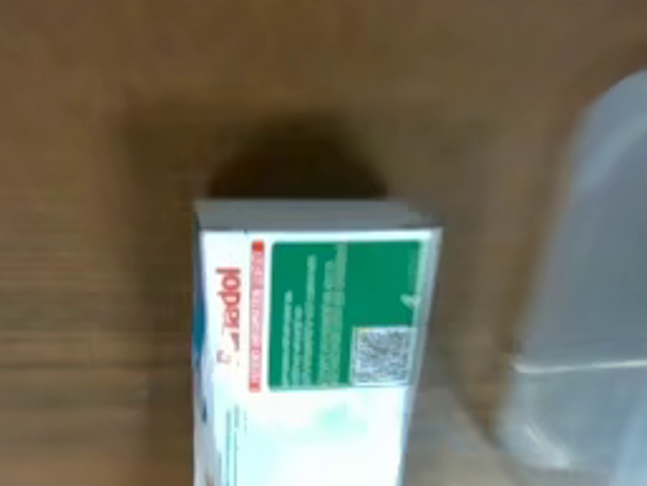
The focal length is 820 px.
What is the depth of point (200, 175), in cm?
19.1
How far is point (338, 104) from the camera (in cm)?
18.8
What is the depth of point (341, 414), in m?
0.186
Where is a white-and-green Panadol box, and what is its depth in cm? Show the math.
Location: (315, 268)
Endpoints: (198, 428), (407, 433)
Size in the image = √((407 - 198)² + (433 - 428)²) = 209 px
Actual size ≈ 4.8 cm
Depth = focal length × actual size / size in the image = 820 × 4.8 / 209 = 18.8 cm
